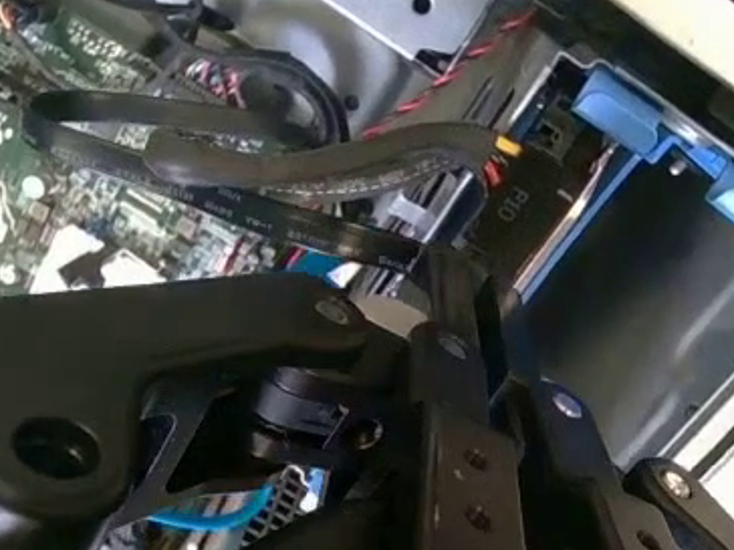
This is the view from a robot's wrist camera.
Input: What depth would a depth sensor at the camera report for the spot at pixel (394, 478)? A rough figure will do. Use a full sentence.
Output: The distance between the lens and the spot at pixel (394, 478) is 9 cm.
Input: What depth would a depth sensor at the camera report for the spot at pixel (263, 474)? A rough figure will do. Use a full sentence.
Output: The distance between the lens and the spot at pixel (263, 474) is 11 cm.
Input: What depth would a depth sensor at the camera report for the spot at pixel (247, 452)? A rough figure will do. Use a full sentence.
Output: The distance between the lens and the spot at pixel (247, 452) is 11 cm.
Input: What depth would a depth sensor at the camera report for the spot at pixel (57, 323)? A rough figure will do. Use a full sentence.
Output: The distance between the lens and the spot at pixel (57, 323) is 9 cm.
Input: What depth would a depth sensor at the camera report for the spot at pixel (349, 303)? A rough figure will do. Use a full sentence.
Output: The distance between the lens and the spot at pixel (349, 303) is 12 cm.
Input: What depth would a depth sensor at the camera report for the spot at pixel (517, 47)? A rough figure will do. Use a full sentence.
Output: The distance between the lens and the spot at pixel (517, 47) is 18 cm.
